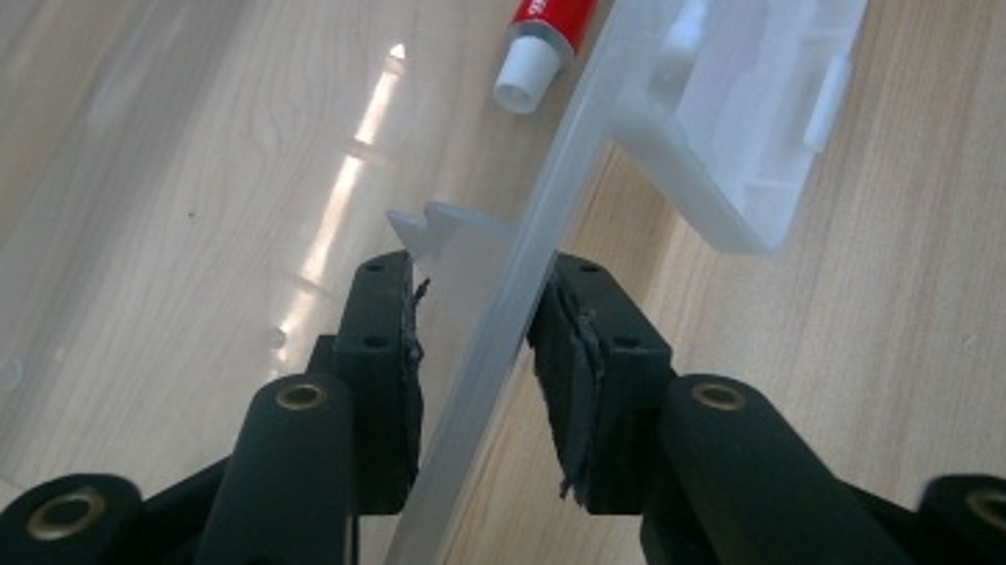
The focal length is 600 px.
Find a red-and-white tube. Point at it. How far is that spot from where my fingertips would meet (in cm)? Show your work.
Where the fingertips would meet: pixel (488, 324), depth: about 11.2 cm
Red-and-white tube: pixel (550, 20), depth: about 16.5 cm
Ahead = object depth - fingertip depth = 16.5 - 11.2 = 5.3 cm
Right of the fingertips: about 2.2 cm
Down from the fingertips: about -8.3 cm
Total distance = sqrt(ahead^2 + right^2 + down^2) = sqrt(5.3^2 + 2.2^2 + (-8.3)^2) = 10.1 cm
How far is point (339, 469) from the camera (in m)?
0.063
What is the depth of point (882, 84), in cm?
17.1
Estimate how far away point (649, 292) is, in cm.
16.7
